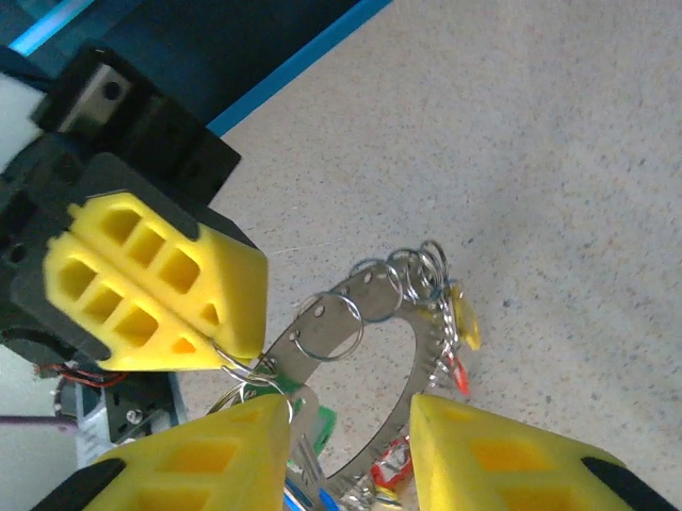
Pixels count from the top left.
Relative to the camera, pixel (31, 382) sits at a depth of 505 mm.
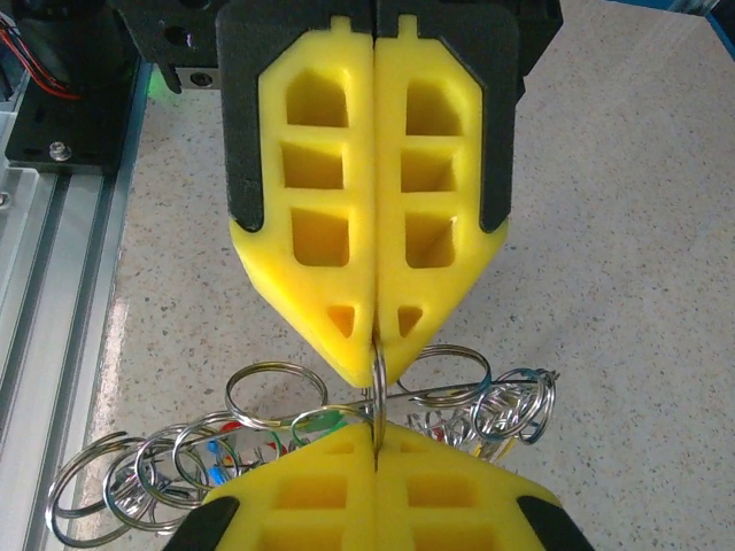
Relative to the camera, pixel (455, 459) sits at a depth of 74 mm.
